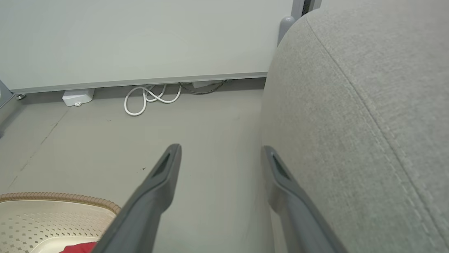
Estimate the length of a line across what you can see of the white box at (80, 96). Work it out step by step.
Physical span ~ 9.8 cm
Endpoints: (62, 98), (92, 96)
Span in pixels = sqrt((92 - 62)**2 + (98 - 96)**2) = 30 px
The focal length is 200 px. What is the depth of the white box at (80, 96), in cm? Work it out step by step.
Depth = focal length * physical span / span in pixels = 200 * 9.8 / 30 = 65.3 cm
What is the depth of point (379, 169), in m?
0.116
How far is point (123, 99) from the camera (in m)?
0.713
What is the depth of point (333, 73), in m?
0.178
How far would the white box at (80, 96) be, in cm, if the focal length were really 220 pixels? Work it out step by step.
Depth = focal length * physical span / span in pixels = 220 * 9.8 / 30 = 71.9 cm
